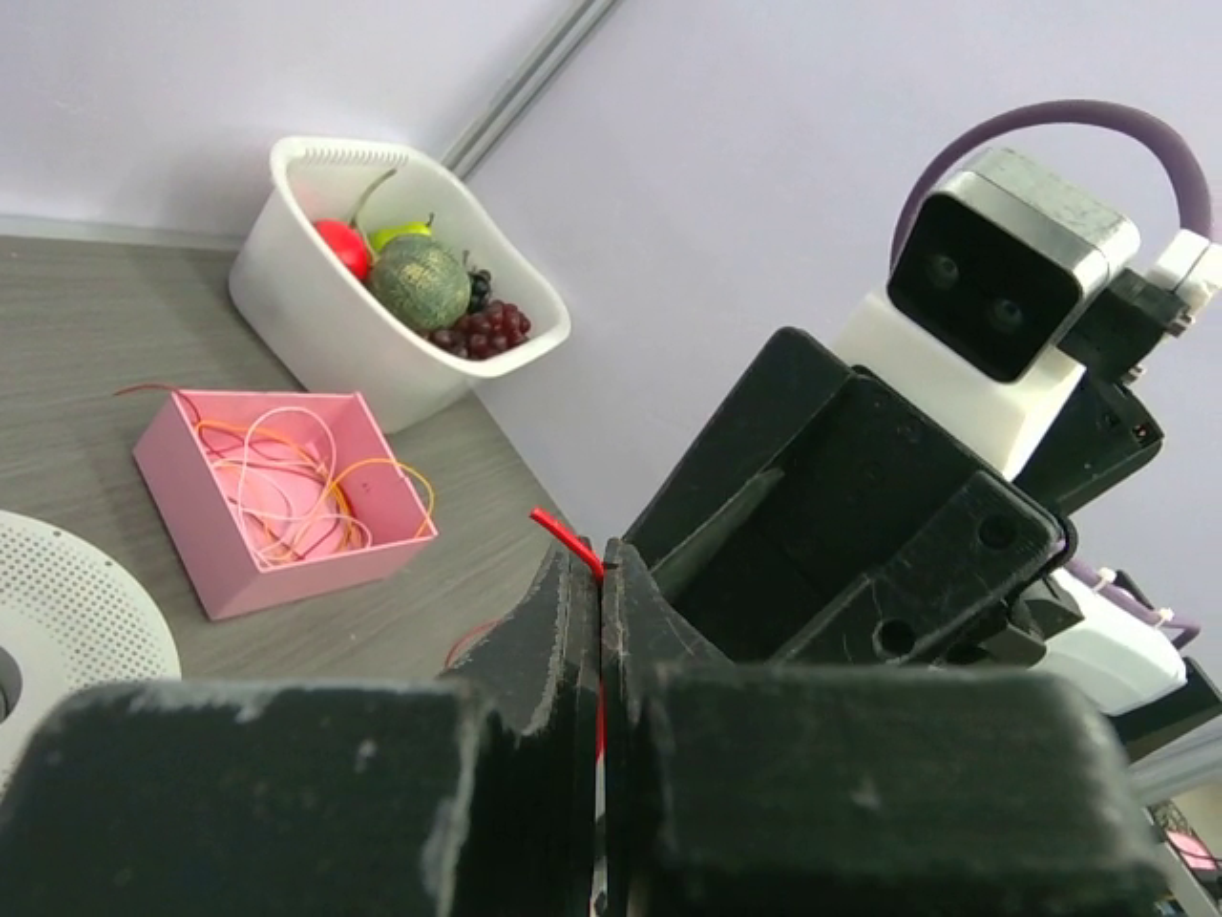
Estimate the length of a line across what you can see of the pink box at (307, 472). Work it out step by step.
Real span ≈ 18.0 cm
Opposite edges: (172, 535), (381, 438)
Apparent span = √((381 − 172)² + (535 − 438)²) = 230 px
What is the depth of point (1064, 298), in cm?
16.4
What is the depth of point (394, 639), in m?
0.622
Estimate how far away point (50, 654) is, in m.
0.372
